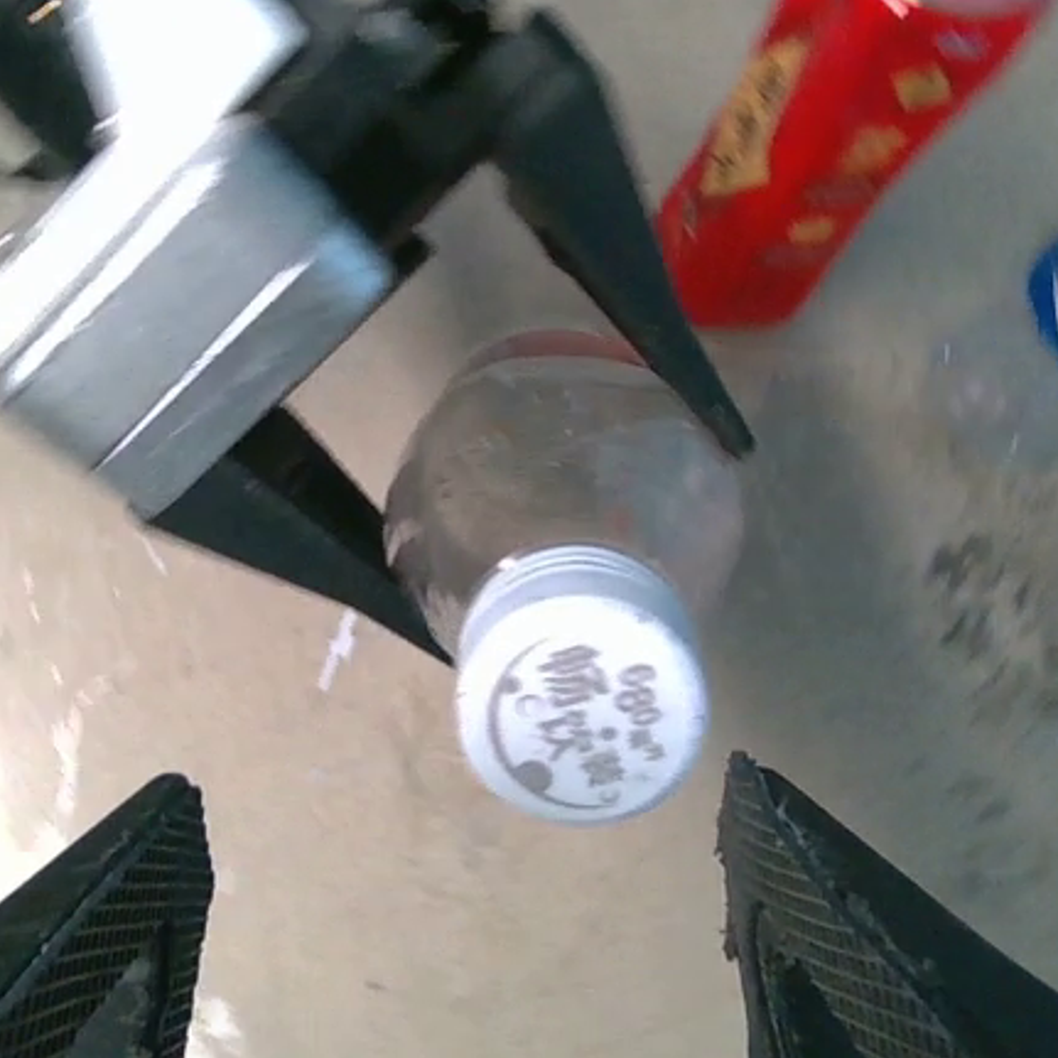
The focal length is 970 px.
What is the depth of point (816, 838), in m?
0.07
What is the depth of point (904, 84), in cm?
26.1
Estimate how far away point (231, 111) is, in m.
0.10
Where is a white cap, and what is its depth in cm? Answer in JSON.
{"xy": [580, 671], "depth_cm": 10.9}
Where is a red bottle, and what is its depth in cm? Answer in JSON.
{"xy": [907, 6], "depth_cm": 23.8}
